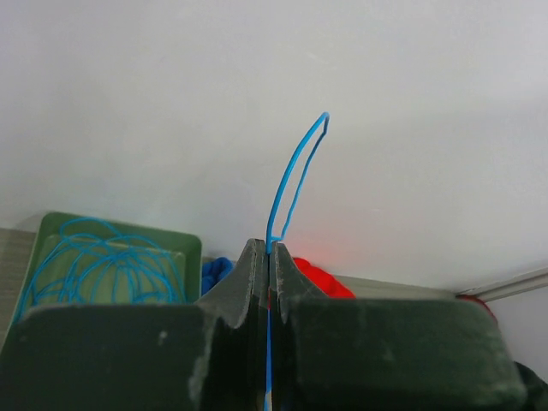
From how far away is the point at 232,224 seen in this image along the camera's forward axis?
0.424 metres

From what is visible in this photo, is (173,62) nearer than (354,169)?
Yes

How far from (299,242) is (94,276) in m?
0.268

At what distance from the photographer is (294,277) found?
0.320ft

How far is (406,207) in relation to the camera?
1.366ft

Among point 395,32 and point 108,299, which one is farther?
point 108,299

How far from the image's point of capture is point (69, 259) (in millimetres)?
399

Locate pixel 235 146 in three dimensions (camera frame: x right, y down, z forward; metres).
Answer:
(-0.035, -0.053, 0.298)

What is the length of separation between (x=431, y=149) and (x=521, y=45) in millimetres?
108

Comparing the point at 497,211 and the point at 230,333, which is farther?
the point at 497,211

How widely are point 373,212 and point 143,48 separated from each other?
1.032 ft

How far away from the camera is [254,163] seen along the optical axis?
319mm

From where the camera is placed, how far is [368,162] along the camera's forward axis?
33.1 centimetres

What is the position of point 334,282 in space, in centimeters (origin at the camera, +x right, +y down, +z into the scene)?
(9.8, 12.3, 55.3)

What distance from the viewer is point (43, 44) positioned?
203 mm

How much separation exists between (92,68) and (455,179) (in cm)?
35.8

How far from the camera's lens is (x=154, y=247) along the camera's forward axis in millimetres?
456

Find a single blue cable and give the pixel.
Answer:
[295,172]
